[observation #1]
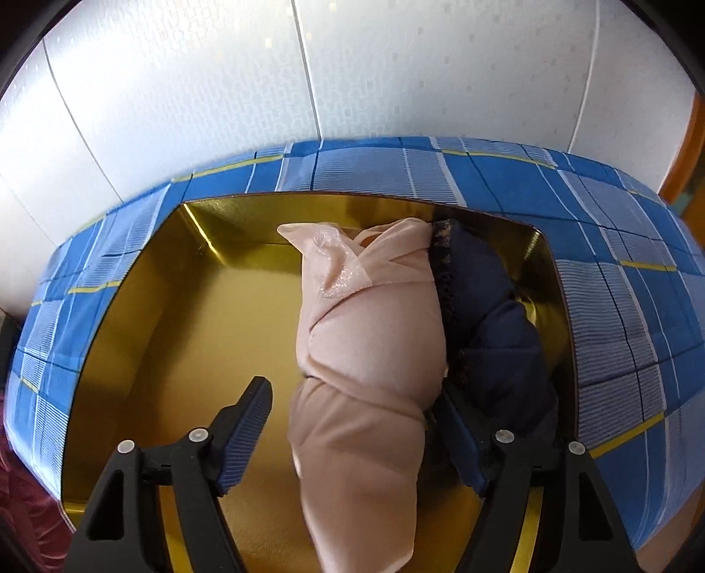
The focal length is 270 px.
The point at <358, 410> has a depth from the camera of 8.7 centimeters.
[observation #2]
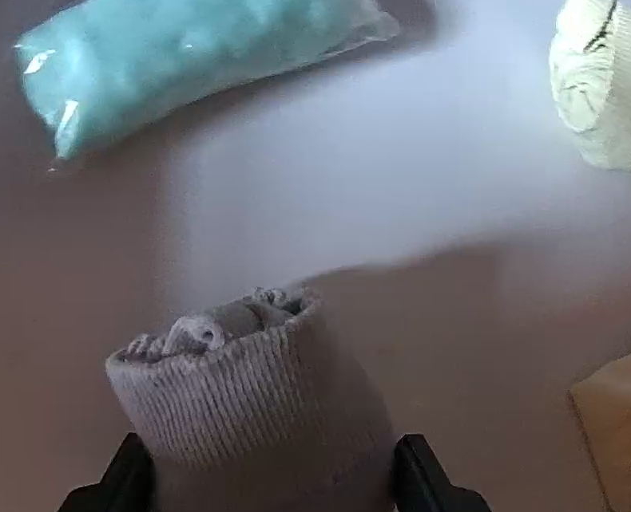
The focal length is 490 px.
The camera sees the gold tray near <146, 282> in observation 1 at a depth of 16.6 centimeters.
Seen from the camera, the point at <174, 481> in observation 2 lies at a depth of 8.4 centimeters.
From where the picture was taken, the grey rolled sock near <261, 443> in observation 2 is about 8.4 centimeters away.
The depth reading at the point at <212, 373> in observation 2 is 8.3 centimeters.
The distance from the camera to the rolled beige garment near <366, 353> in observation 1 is 9.5 centimeters.
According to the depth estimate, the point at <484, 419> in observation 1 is 7.8 centimeters from the camera.
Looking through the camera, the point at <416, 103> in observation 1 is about 25.9 centimeters away.
